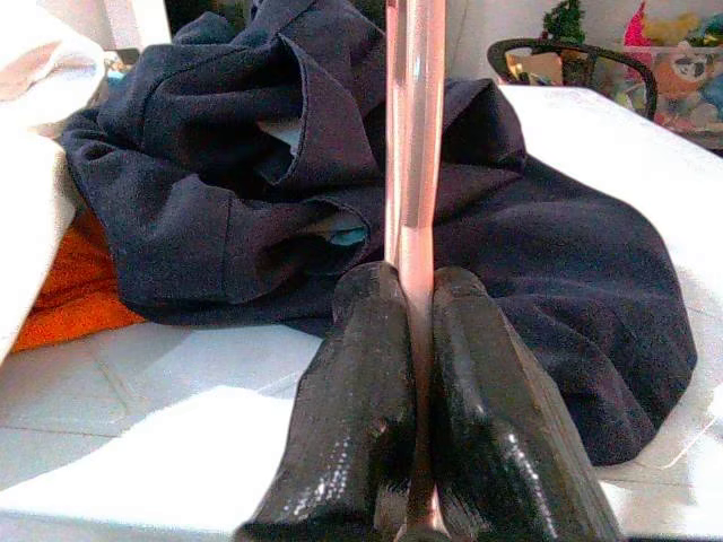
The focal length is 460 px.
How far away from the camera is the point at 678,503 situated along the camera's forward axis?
0.470 feet

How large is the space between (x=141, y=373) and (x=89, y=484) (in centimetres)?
4.6

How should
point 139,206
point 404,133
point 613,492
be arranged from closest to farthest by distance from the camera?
1. point 404,133
2. point 613,492
3. point 139,206

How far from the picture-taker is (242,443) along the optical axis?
15.7 cm

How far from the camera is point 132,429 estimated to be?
16.2 centimetres

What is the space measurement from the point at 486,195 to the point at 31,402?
22.1 centimetres

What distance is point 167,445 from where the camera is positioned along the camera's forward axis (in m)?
0.157

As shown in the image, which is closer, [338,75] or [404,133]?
[404,133]

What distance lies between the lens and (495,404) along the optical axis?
57mm

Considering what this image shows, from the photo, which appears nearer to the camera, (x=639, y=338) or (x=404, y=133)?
(x=404, y=133)

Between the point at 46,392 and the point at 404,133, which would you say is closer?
the point at 404,133

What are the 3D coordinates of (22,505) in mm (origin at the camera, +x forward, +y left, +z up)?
(140, 102, -72)

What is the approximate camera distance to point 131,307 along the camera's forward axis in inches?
7.79

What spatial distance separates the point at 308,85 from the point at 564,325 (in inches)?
5.00

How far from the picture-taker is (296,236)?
0.196 meters

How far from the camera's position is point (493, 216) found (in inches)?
8.63

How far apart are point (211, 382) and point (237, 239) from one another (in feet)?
0.184

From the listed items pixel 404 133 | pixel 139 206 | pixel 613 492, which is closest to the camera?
pixel 404 133

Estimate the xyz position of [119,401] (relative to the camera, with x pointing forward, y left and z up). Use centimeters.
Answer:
(17.2, 9.1, -5.1)

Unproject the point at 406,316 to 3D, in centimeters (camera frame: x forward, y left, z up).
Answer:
(7.7, -0.8, -0.9)

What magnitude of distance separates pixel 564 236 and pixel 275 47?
0.493 ft

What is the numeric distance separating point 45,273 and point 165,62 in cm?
9.9

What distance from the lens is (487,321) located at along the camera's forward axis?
0.235ft
